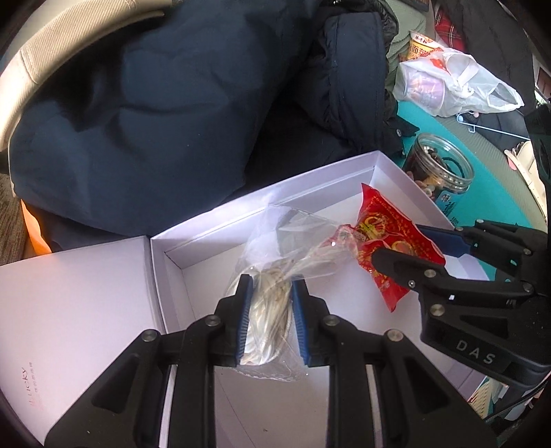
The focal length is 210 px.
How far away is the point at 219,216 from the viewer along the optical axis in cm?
17.9

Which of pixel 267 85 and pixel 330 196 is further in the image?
pixel 330 196

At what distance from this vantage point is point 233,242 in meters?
0.212

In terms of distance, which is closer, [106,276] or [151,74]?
[151,74]

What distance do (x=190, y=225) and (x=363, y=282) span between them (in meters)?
0.167

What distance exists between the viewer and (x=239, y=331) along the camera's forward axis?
0.074 metres

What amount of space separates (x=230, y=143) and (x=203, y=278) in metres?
0.139

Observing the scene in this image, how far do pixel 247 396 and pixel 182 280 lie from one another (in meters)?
0.128

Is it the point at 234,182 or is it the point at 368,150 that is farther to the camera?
the point at 368,150

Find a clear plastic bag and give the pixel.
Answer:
(272, 310)

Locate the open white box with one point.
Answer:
(268, 196)

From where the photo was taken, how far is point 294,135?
208mm

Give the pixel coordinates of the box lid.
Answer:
[79,310]

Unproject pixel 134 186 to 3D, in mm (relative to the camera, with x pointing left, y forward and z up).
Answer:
(88, 113, 23)

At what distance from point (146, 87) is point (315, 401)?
0.262m

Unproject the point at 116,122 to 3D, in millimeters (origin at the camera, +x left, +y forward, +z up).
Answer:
(92, 91, 60)

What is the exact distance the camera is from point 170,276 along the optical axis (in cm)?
17.1

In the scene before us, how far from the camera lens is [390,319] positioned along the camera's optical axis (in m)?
0.164

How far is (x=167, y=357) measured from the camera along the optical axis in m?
0.060

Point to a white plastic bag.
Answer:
(454, 82)

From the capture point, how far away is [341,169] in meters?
0.200
